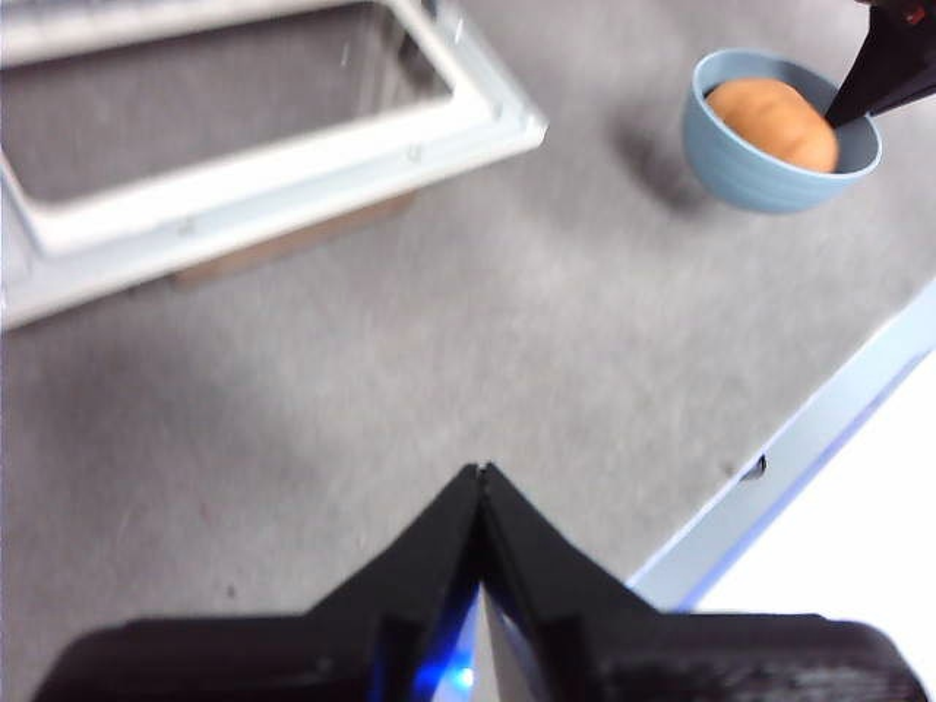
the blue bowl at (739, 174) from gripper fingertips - 13.4in
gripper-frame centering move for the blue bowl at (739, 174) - right 6.0in, up 1.2in
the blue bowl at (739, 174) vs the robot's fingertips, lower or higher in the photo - higher
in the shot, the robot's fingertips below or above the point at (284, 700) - above
